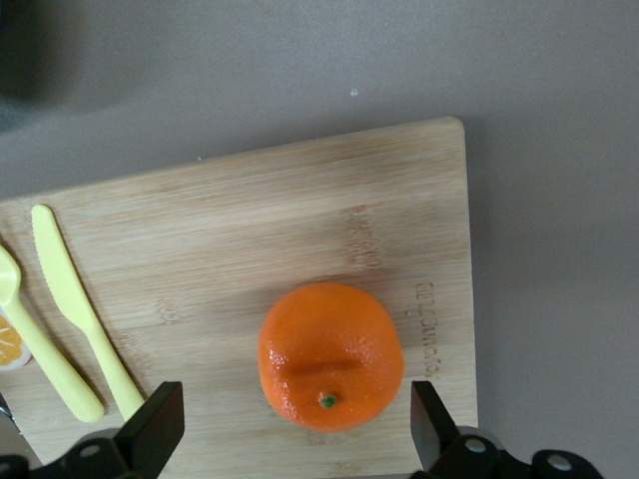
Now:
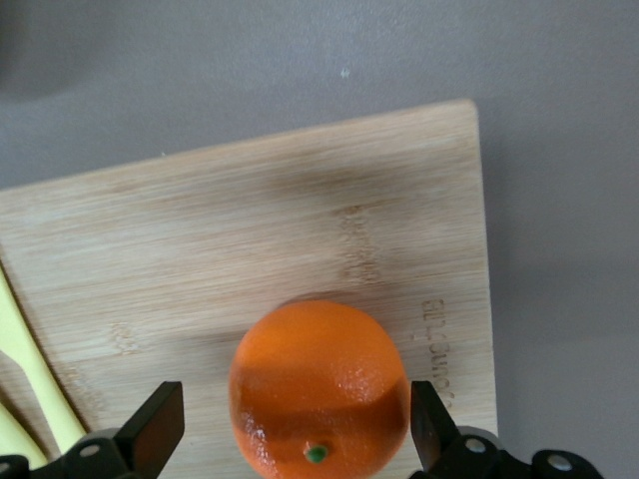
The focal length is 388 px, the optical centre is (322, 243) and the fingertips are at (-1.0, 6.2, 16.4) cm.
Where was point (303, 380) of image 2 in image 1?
[319, 346]
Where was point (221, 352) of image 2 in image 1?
[247, 323]
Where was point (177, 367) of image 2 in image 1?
[210, 335]
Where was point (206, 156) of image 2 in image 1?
[237, 163]
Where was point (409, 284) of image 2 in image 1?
[405, 270]
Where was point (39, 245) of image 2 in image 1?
[98, 234]
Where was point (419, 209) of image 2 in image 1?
[414, 208]
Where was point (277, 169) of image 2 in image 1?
[296, 174]
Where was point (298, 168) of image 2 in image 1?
[314, 174]
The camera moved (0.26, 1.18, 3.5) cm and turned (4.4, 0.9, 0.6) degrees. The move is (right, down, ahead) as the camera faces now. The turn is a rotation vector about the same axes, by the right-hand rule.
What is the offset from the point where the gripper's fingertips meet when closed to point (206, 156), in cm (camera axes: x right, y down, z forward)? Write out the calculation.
Same point in image 1: (237, 163)
Lens distortion: small
With the camera's turn undone = (237, 163) rotated by (-4.4, -0.9, -0.6) degrees = (231, 194)
Parallax in y = 194 - 156 = 38 px
Pixels from centre = 194 - 243 = -49 px
Depth = (focal length * move down - pixels from centre * move ahead) / parallax = (388 * 1.18 - (-49) * 3.5) / 38 = (457.84 - (-171.5)) / 38 = 629.34 / 38 = 16.6 cm
Right of the camera = (x - centre x) * depth / focal length = (206 - 322) * 16.6 / 388 = -5.0 cm
Down from the camera = (y - centre y) * depth / focal length = (156 - 243) * 16.6 / 388 = -3.7 cm
From the fingertips = (right, down, depth) - fingertips = (-5.0, -3.7, 16.6) - (-1.0, 6.2, 16.4) = (-4.0, -9.9, 0.2) cm
Is that point where the fingertips would close? no
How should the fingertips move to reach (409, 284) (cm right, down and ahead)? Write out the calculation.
Same point in image 1: (405, 270)
Lens distortion: small
With the camera's turn undone = (405, 270) rotated by (-4.4, -0.9, -0.6) degrees = (400, 299)
Parallax in y = 299 - 284 = 15 px
Pixels from centre = 299 - 243 = 56 px
Depth = (focal length * move down - pixels from centre * move ahead) / parallax = (388 * 1.18 - 56 * 3.5) / 15 = (457.84 - 196) / 15 = 261.84 / 15 = 17.5 cm
Right of the camera = (x - centre x) * depth / focal length = (409 - 322) * 17.5 / 388 = 3.9 cm
Down from the camera = (y - centre y) * depth / focal length = (284 - 243) * 17.5 / 388 = 1.8 cm
From the fingertips = (right, down, depth) - fingertips = (3.9, 1.8, 17.5) - (-1.0, 6.2, 16.4) = (4.9, -4.4, 1.1) cm
Is that point where the fingertips would close? no
